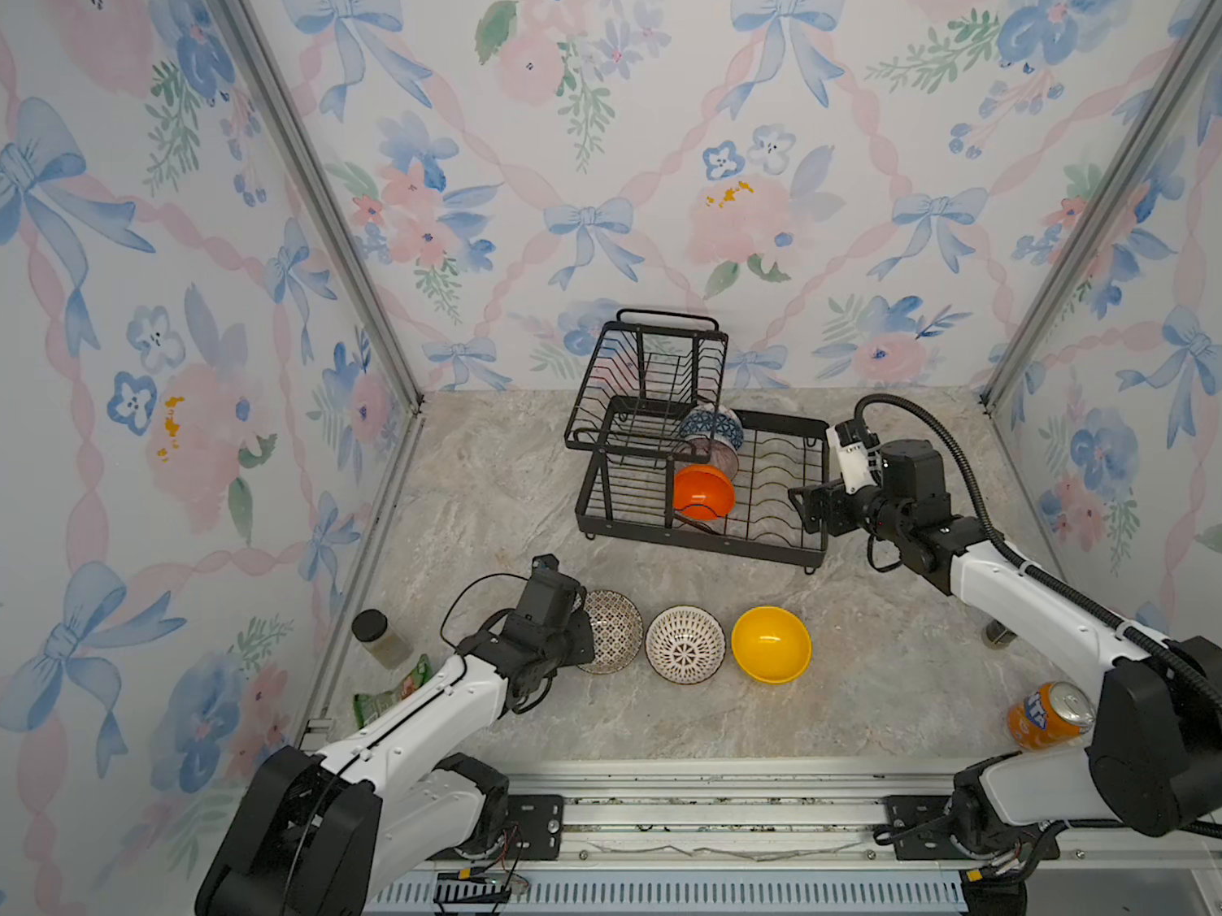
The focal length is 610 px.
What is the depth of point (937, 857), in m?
0.731
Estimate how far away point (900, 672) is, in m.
0.883
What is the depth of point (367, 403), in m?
1.102
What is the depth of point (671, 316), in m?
0.981
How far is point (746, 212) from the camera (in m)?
0.975
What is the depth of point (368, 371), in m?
1.109
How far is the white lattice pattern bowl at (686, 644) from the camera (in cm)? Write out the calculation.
Edges: (686, 604), (686, 685)
Actual size ≈ 11.2 cm
Size in the image = 685 - 604 = 81 px
Distance = focal length × actual size / size in the image = 610 × 11.2 / 81 = 84.3 cm
